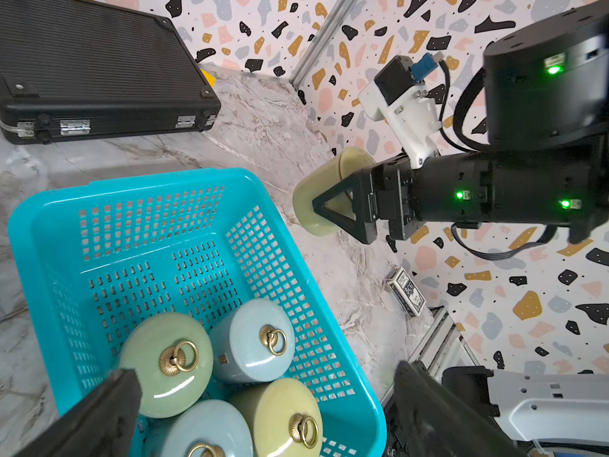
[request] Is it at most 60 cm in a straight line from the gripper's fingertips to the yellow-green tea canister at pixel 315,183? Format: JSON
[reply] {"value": true}
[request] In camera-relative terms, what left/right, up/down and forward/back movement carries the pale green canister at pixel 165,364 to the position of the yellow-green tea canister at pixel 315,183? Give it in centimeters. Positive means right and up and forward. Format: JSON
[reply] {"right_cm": 14.2, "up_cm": 15.5, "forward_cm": 10.7}
